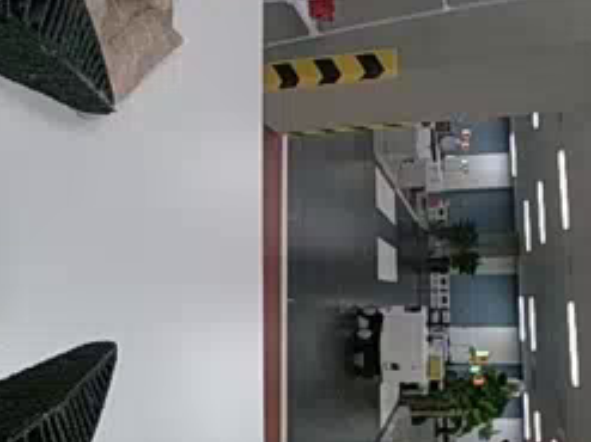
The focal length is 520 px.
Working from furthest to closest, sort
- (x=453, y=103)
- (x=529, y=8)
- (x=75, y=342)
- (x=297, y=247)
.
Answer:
1. (x=297, y=247)
2. (x=453, y=103)
3. (x=529, y=8)
4. (x=75, y=342)

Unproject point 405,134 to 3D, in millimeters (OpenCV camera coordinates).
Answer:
(1529, -1194, 7167)

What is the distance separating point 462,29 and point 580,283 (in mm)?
6469

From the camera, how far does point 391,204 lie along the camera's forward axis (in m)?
8.280

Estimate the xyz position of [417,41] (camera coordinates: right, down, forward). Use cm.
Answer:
(50.8, -74.7, 214.5)

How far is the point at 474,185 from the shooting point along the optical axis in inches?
504.58

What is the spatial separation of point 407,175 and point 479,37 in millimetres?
6334

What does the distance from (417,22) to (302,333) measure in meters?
2.137

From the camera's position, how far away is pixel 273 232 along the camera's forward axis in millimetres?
3026

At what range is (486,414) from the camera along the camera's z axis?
810.1 centimetres

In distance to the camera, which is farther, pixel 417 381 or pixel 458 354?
pixel 458 354

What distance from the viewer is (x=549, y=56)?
2.043 metres

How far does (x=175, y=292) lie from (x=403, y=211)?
9979 mm

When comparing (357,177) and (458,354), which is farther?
(458,354)

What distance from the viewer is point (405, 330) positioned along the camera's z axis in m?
5.024

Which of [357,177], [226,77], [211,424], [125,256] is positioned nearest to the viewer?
[125,256]

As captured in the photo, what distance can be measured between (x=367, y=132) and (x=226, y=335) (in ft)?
20.009

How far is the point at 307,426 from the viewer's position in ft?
11.605

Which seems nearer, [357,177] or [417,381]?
[417,381]

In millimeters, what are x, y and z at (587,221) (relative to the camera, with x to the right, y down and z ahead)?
(3940, 0, 6842)

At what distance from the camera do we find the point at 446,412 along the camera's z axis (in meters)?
8.030

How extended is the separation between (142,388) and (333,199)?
13.771 feet

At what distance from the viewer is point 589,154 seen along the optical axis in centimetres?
667.0
